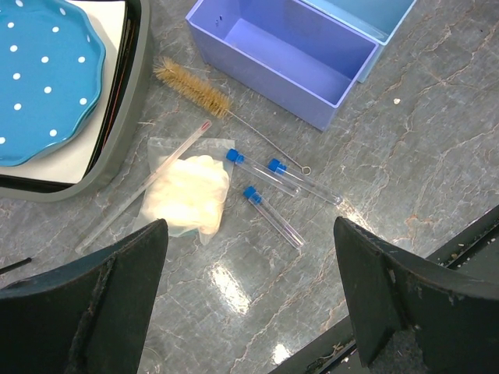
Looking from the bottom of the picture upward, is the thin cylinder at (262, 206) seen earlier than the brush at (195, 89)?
Yes
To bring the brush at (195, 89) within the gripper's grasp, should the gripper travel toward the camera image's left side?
Yes
